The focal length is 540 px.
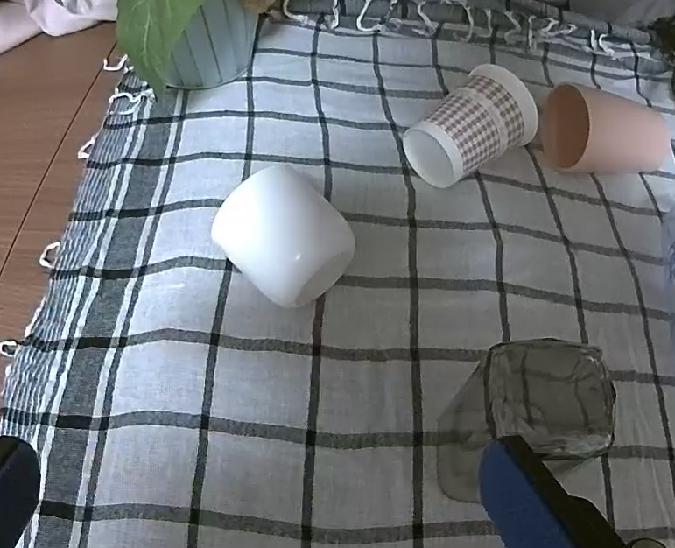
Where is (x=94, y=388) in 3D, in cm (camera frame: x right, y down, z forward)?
(-14.2, 6.8, 29.0)

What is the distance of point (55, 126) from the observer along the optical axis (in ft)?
1.418

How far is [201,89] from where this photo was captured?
0.459 m

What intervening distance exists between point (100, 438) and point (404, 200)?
10.34 inches

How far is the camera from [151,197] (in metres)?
0.378

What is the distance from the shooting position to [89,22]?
0.533 m

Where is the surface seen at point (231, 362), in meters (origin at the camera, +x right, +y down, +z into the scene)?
(-0.062, 0.052, 0.308)

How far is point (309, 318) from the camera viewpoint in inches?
12.95

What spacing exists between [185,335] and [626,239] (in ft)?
1.118

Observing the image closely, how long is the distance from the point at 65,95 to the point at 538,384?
48.3cm

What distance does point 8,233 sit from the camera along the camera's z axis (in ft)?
1.174

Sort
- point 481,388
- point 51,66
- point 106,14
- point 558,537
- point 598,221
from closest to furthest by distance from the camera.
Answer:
point 558,537, point 481,388, point 598,221, point 51,66, point 106,14

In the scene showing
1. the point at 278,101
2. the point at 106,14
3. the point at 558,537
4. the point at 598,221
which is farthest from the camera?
the point at 106,14

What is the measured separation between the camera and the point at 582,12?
524 mm

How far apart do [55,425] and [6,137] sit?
0.302 metres

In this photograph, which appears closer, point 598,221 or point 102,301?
point 102,301

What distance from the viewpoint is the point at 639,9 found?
50.9cm

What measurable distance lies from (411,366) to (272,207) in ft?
0.404

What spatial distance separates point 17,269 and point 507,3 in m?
0.549

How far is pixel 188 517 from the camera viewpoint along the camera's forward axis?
254 millimetres

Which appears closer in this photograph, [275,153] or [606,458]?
[606,458]

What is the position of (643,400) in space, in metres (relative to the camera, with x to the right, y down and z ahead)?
(0.207, 0.081, 0.310)

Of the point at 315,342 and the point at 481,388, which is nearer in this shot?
the point at 481,388
